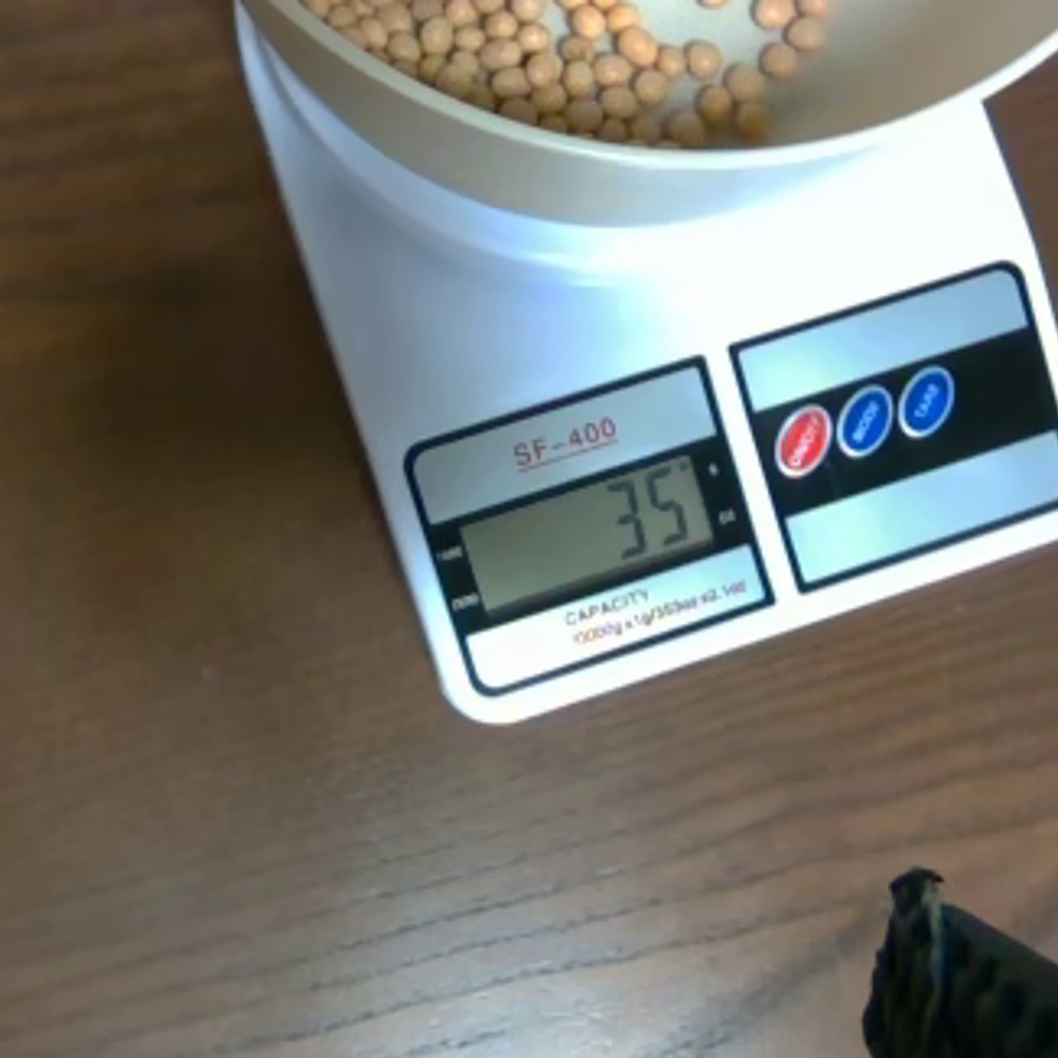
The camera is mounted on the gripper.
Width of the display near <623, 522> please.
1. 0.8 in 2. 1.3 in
1.
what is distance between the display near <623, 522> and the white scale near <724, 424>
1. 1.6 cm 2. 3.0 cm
2.
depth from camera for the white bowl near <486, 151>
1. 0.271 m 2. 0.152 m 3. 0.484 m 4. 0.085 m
2.
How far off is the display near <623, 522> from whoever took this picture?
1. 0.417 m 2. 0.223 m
2.
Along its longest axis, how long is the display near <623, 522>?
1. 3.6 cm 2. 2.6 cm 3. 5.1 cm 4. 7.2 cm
3.
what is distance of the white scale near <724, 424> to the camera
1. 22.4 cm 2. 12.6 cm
1.
